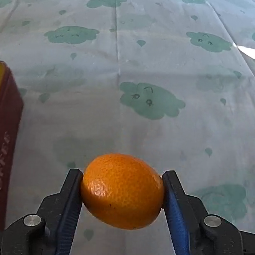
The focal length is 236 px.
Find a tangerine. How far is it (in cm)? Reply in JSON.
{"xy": [123, 212], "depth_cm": 9.4}
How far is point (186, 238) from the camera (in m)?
0.068
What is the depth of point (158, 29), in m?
0.308
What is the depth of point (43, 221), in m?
0.073
